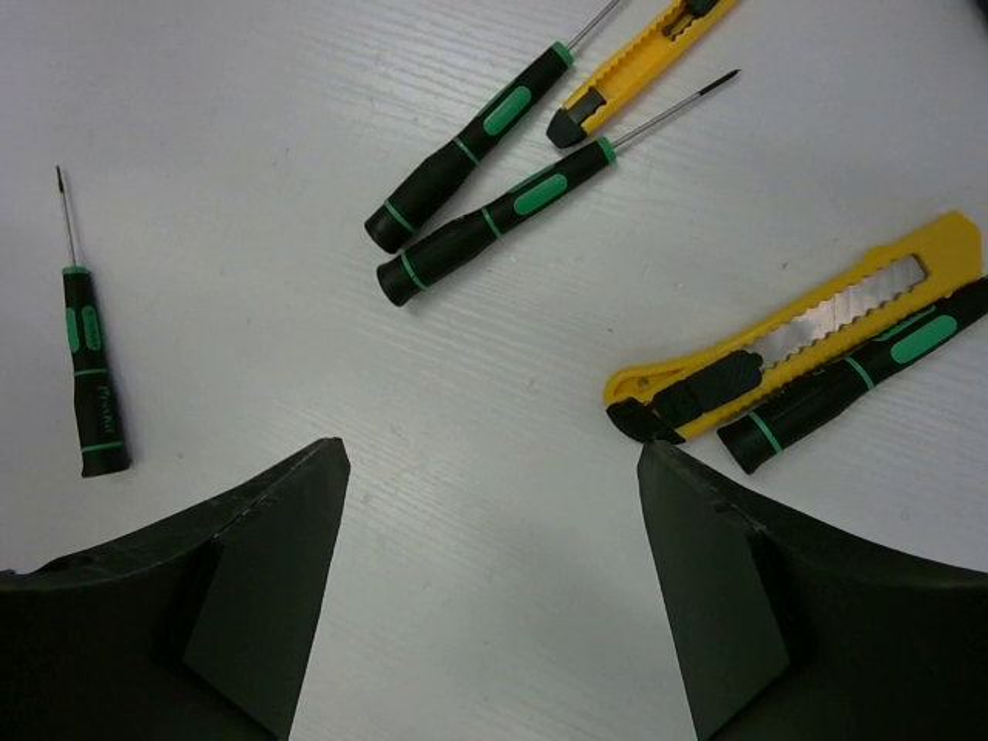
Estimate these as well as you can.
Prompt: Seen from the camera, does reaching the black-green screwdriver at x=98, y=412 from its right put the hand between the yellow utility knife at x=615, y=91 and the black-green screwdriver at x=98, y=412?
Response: Yes.

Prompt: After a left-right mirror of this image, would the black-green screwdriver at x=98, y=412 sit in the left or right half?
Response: Right.

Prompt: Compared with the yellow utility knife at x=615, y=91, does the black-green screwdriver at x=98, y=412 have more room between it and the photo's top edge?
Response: Yes.

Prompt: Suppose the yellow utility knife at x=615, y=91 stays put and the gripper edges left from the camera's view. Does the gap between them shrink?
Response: No.

